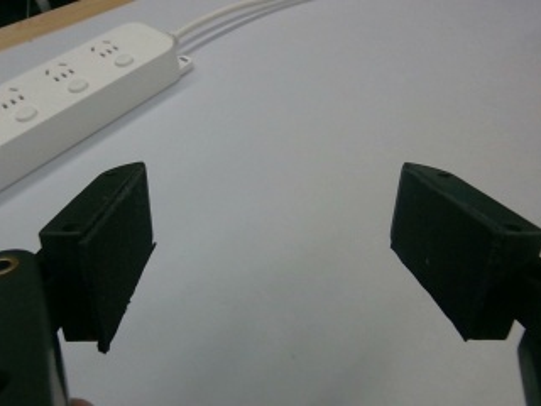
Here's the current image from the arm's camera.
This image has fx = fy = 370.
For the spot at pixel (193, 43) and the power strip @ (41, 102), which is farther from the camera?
the spot at pixel (193, 43)
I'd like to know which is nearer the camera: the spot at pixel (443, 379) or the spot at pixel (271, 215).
the spot at pixel (443, 379)
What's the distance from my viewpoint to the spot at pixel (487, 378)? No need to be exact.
7 inches
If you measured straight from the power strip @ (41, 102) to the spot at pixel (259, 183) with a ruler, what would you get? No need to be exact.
7 inches
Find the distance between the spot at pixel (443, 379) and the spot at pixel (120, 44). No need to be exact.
13 inches
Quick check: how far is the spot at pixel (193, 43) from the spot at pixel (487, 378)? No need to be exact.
14 inches
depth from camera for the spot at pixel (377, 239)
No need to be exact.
9 inches
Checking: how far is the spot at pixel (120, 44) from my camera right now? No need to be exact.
12 inches
